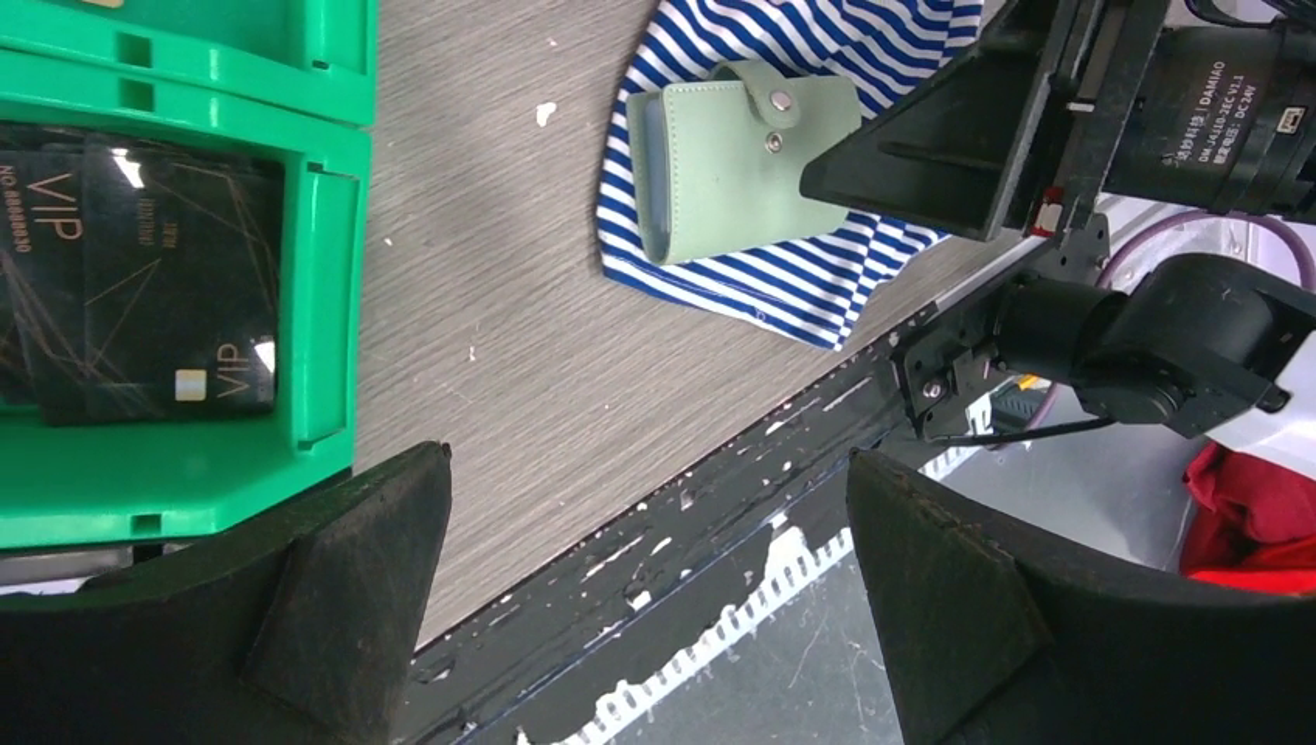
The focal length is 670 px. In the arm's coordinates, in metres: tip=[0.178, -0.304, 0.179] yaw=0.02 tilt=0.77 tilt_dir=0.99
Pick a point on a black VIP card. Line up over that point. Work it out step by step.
Black VIP card: at (42, 233)
Going straight down, the gripper lands at: (469, 332)
Offset right in the image ≈ -0.130 m
Offset up in the image ≈ 0.046 m
Image right, in the arm's axes = (cos(yaw), sin(yaw)) = (cos(0.02), sin(0.02)) = (1.000, 0.020)
Image up, in the arm's axes = (-sin(yaw), cos(yaw)) = (-0.020, 1.000)
Move = offset right × image right + offset up × image up = -0.130 × (1.000, 0.020) + 0.046 × (-0.020, 1.000) = (-0.131, 0.043) m
Target = tip + move = (0.178, -0.304) + (-0.131, 0.043) = (0.047, -0.261) m
Distance to move = √((-0.131)² + 0.043²) = 0.138 m
Lined up already (within 0.02 m)? 0.138 ≥ 0.02, so no
